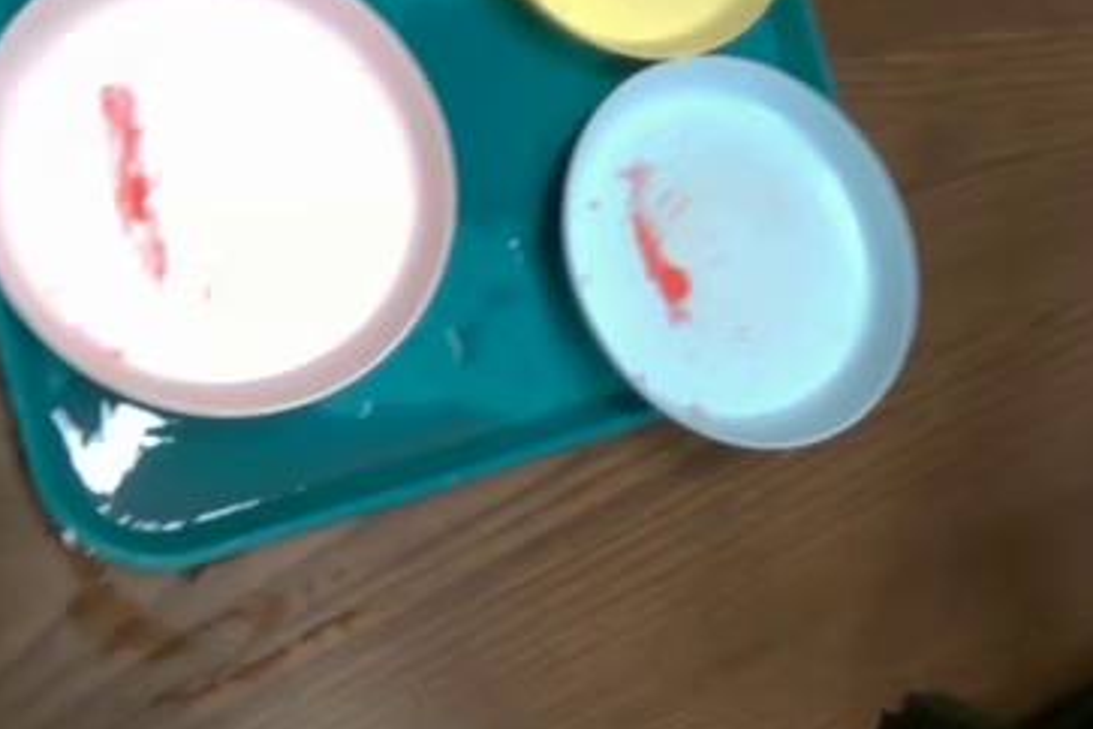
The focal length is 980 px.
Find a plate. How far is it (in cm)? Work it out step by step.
Pixel: (742, 257)
Opposite edges: (628, 82), (853, 420)
Span in the image = sqrt((853 - 628)^2 + (420 - 82)^2) = 406 px
Actual span ≈ 19.4 cm
Distance from the camera = focal length * actual span / span in the image = 980 * 19.4 / 406 = 46.8 cm
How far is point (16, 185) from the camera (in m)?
0.359
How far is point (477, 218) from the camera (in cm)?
43.0
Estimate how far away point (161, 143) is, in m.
0.384
